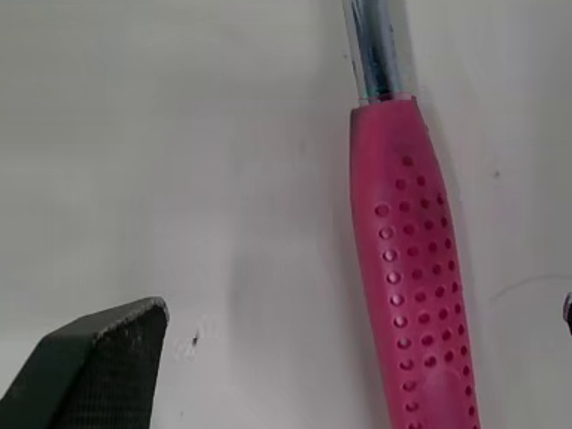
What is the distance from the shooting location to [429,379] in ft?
0.377

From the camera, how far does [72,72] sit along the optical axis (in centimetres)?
11.6

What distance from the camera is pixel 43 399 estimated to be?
0.207 ft

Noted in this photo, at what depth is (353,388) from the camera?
0.121 m

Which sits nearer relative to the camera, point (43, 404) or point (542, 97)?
point (43, 404)

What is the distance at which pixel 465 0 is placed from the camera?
0.127m

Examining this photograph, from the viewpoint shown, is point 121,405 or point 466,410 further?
point 466,410

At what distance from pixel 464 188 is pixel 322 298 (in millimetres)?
39

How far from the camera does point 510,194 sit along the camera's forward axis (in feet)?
0.419

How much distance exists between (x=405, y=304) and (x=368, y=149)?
0.032 metres

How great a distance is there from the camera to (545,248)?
0.128 m

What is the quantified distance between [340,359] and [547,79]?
0.254ft

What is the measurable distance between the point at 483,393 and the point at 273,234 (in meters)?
0.058

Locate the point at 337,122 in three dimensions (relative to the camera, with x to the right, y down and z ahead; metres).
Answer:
(0.011, -0.019, 0.123)

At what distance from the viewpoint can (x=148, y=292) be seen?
11.7cm

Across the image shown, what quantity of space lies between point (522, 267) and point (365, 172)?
1.68 inches

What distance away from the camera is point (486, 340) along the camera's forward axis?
125 mm

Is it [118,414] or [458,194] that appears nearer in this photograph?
[118,414]

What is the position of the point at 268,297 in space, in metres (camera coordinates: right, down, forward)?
(-0.004, 0.017, 0.120)

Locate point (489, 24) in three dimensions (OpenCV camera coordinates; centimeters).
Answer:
(4.4, -4.1, 12.8)
